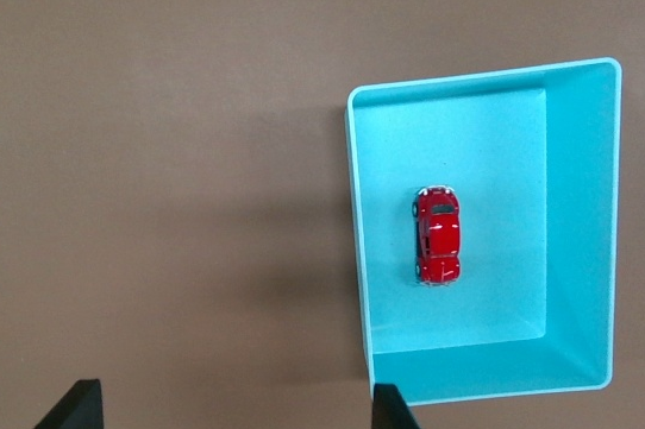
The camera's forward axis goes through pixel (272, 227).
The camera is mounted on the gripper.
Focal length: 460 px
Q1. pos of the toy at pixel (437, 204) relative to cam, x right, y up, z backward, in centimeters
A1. 17.9, 2.5, -49.7

